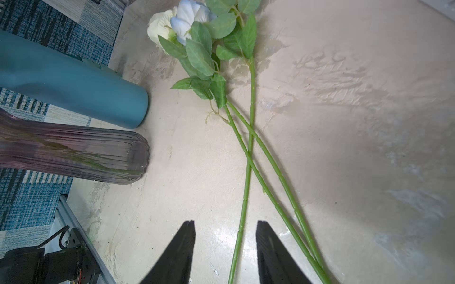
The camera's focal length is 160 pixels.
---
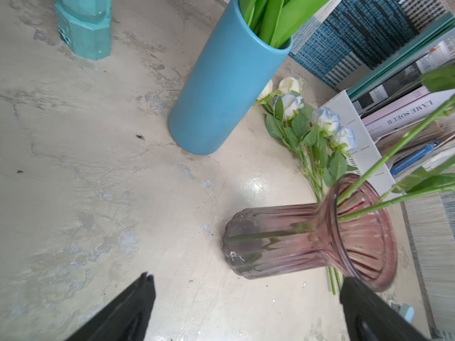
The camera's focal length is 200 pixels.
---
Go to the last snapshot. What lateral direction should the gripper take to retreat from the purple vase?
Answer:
left
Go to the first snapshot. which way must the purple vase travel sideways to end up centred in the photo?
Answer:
right
